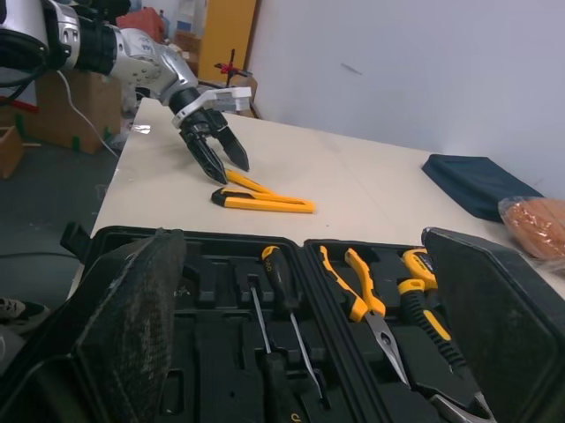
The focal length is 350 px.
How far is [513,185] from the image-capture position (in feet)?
2.29

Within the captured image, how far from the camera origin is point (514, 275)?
0.212 feet

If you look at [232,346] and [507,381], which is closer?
[507,381]

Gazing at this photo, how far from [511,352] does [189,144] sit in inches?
17.81

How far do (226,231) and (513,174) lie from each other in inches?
27.18

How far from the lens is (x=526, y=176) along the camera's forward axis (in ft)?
2.42

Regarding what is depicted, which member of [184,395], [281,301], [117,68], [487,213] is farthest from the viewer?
[487,213]

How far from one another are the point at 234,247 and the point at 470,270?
0.28 m

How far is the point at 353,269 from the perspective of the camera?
357 millimetres

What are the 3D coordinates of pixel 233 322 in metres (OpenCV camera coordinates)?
(-0.040, 0.090, 0.274)

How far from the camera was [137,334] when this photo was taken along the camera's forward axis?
64 mm

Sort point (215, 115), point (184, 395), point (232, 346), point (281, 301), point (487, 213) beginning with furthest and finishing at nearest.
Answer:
point (487, 213) → point (215, 115) → point (281, 301) → point (232, 346) → point (184, 395)

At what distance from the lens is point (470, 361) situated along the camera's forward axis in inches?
3.02

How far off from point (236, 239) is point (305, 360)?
134 millimetres

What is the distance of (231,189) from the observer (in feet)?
1.46

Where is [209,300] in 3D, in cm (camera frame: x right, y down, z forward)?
(-6.0, 7.3, 27.8)

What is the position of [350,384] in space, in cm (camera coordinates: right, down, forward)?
(4.6, 12.1, 23.6)

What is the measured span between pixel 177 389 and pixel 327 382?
0.335 ft

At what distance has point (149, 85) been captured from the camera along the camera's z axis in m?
0.46

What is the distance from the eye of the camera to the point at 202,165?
46.7 cm

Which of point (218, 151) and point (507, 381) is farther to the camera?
point (218, 151)

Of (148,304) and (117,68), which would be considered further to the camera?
(117,68)

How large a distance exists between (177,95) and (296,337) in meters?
0.35
